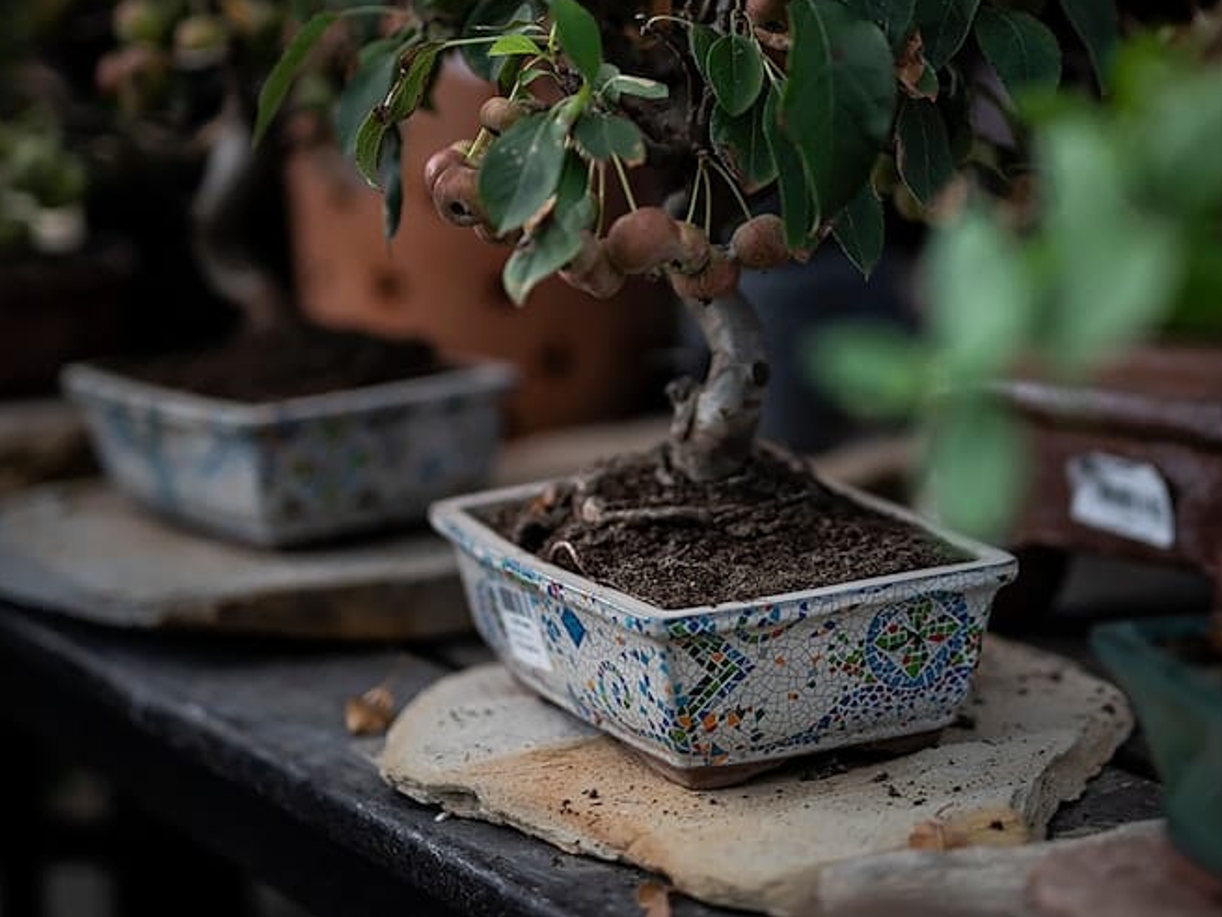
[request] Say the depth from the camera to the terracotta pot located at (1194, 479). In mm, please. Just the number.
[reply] 1187
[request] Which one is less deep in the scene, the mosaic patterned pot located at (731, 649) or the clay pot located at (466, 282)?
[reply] mosaic patterned pot
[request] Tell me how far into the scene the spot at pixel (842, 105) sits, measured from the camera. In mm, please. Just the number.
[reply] 984
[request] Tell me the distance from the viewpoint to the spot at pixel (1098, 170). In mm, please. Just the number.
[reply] 793
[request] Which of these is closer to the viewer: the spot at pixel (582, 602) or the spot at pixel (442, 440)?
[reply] spot at pixel (582, 602)
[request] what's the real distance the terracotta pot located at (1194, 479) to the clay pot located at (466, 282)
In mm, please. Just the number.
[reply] 440
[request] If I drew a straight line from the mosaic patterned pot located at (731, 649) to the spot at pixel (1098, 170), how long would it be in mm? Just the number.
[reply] 299
